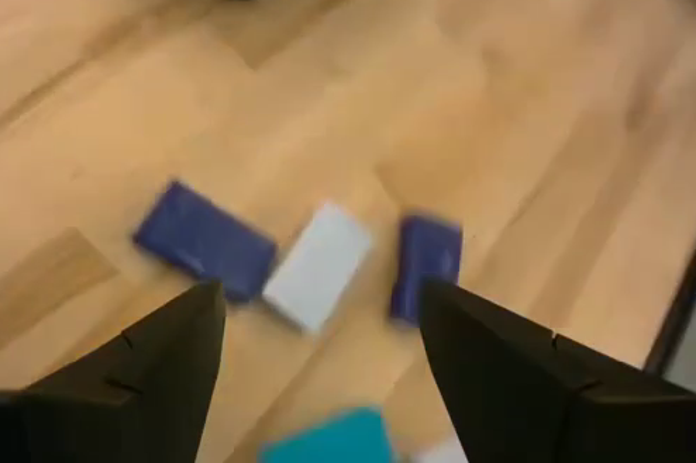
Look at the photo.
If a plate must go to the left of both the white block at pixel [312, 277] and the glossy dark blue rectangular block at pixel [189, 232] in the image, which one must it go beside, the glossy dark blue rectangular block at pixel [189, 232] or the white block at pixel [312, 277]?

the glossy dark blue rectangular block

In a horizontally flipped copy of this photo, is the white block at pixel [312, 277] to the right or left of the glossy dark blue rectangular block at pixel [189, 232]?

left

